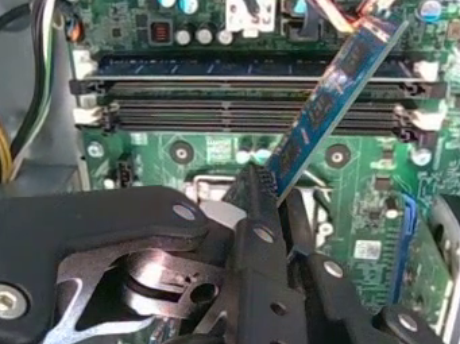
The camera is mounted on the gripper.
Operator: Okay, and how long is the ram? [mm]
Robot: 55
